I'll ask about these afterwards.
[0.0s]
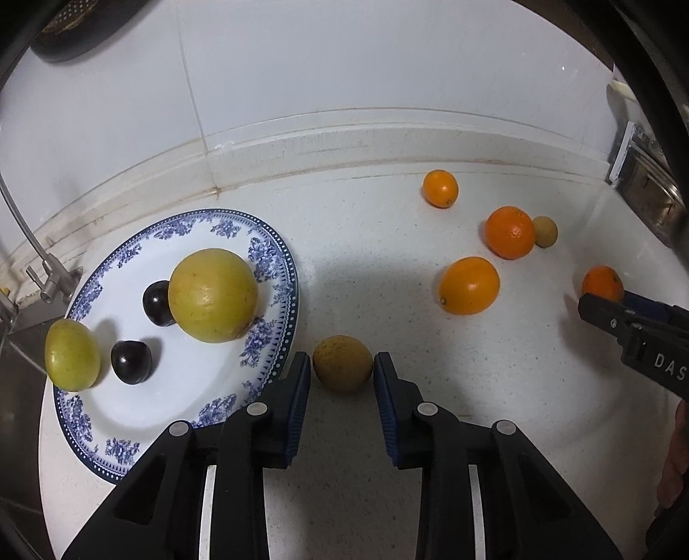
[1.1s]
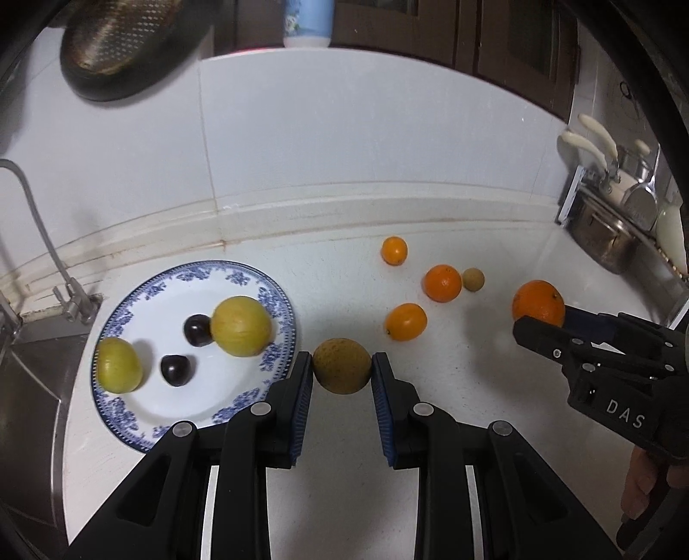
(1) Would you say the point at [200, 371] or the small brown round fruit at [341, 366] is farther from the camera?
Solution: the point at [200, 371]
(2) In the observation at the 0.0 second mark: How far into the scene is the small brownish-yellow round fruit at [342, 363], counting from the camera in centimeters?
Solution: 11.0 centimeters
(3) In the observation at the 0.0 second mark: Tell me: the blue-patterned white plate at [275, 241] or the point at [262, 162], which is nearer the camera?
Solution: the blue-patterned white plate at [275, 241]
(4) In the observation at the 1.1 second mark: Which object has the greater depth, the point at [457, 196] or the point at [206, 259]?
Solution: the point at [457, 196]
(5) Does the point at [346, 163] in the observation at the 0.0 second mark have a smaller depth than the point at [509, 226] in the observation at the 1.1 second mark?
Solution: yes
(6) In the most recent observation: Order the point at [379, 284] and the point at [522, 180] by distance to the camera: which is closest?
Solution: the point at [379, 284]
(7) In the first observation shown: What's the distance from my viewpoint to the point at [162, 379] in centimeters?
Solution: 12.1 centimeters
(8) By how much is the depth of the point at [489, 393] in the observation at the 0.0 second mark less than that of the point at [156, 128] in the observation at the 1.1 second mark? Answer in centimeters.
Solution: 9.7 centimeters
